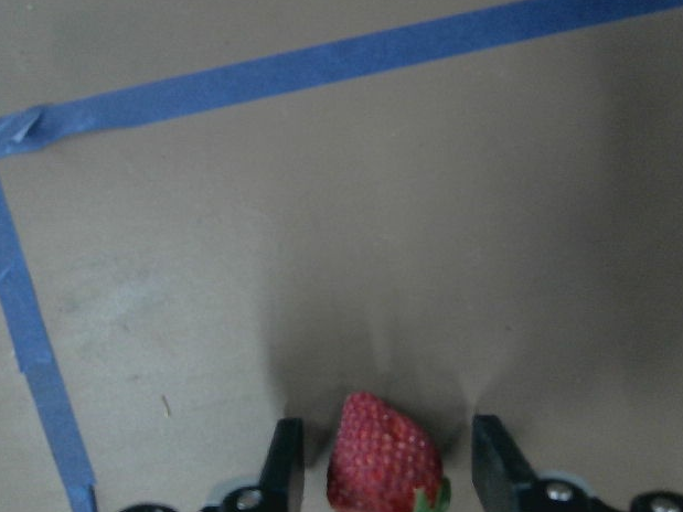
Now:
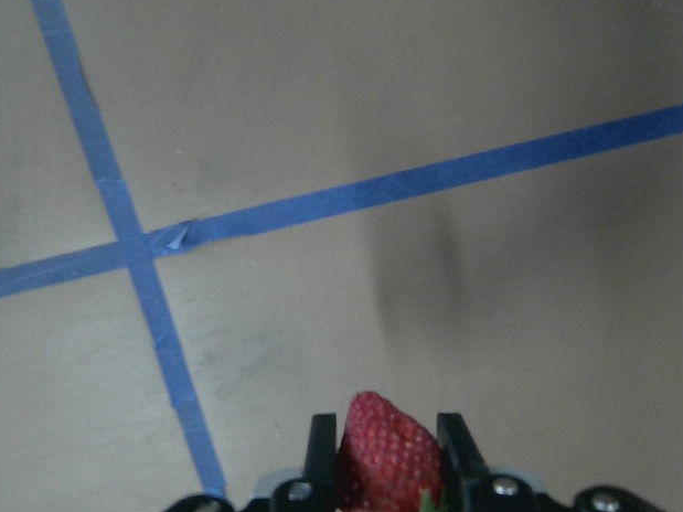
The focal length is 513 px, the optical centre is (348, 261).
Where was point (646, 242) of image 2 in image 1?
[676, 152]
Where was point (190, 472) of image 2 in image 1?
[46, 467]
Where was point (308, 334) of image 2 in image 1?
[208, 273]
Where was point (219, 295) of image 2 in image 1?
[83, 212]
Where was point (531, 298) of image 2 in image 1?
[517, 229]
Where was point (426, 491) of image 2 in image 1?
moved
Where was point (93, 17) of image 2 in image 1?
out of view
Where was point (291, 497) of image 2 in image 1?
on the gripper
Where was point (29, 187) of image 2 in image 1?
out of view
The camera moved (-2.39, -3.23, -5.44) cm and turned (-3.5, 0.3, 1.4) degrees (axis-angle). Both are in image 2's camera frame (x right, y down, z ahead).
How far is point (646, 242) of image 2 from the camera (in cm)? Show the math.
Match in image 1: (676, 152)
Lens distortion: small
With the camera's turn undone = (676, 152) rotated by (3.5, -0.3, -1.4) degrees = (674, 111)
Disparity in y = 111 - 242 = -131 px
Pixels from centre = 111 - 261 = -150 px
Depth = (focal length × move down - pixels from centre × move ahead) / disparity = (513 × (-3.23) - (-150) × (-5.44)) / (-131) = (-1656.99 - 816) / (-131) = -2472.99 / (-131) = 18.9 cm
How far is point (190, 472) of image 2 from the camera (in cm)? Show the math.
Match in image 1: (46, 467)
Lens distortion: small
With the camera's turn undone = (46, 467) rotated by (3.5, -0.3, -1.4) degrees = (54, 439)
Disparity in x = 54 - 190 = -136 px
Pixels from centre = 54 - 348 = -294 px
Depth = (focal length × move right - pixels from centre × move ahead) / disparity = (513 × (-2.39) - (-294) × (-5.44)) / (-136) = (-1226.07 - 1599.36) / (-136) = -2825.43 / (-136) = 20.8 cm
